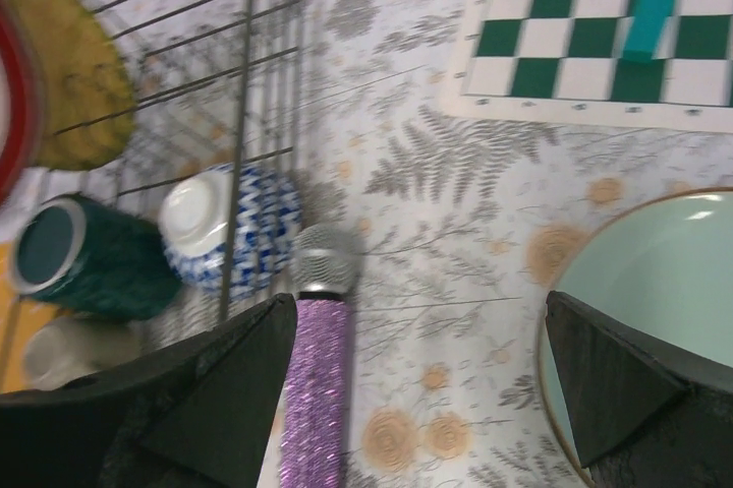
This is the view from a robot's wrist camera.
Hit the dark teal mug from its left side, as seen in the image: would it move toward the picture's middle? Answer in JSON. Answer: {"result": "yes"}
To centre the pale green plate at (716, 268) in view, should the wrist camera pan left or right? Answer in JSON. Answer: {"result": "right"}
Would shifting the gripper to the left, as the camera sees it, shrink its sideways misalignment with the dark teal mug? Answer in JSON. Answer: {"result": "yes"}
